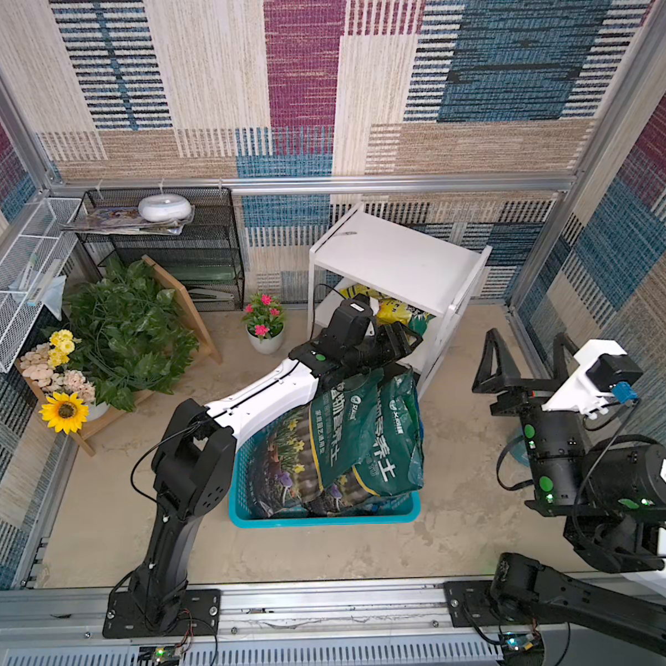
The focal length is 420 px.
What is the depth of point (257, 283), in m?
1.205
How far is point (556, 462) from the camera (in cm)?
45.1
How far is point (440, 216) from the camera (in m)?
1.053
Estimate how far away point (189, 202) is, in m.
0.920
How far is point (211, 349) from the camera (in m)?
1.040
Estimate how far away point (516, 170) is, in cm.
95.9
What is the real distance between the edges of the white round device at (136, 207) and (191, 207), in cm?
11.5
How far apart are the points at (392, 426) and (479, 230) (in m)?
0.665
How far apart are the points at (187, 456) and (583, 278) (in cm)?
95.8
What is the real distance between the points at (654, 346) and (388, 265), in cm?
51.4
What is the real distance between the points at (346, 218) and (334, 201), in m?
0.155
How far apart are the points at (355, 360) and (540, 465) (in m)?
0.342
